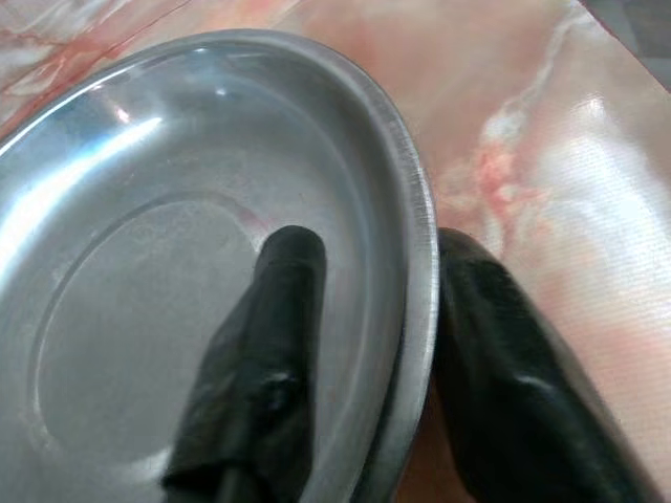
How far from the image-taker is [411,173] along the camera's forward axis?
3.83 inches

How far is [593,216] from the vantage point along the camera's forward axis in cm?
10.1

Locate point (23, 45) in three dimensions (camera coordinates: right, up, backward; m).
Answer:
(-0.240, 0.156, -0.324)

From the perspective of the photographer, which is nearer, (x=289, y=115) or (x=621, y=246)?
(x=621, y=246)

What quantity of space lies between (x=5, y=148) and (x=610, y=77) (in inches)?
8.61

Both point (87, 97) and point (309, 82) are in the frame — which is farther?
point (87, 97)

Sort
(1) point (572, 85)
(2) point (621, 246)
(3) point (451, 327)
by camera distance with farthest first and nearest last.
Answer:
(1) point (572, 85), (2) point (621, 246), (3) point (451, 327)

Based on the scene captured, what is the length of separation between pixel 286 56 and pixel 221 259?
69 mm

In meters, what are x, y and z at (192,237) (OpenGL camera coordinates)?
(-0.050, 0.004, -0.146)

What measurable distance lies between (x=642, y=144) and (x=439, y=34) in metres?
0.080

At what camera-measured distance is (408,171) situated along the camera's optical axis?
0.098m

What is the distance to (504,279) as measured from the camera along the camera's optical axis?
0.081 m

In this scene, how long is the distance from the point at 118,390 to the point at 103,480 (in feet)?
0.078

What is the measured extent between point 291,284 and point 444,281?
1.11 inches

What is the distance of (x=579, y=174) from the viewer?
0.354 feet

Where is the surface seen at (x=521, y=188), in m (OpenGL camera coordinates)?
(0.049, 0.016, -0.112)

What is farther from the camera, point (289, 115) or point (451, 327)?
point (289, 115)

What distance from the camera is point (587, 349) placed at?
88 mm

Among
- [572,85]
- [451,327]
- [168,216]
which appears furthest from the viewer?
[168,216]

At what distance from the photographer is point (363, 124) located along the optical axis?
0.115 metres

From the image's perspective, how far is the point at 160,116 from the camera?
6.85 inches

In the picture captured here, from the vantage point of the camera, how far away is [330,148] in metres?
0.133
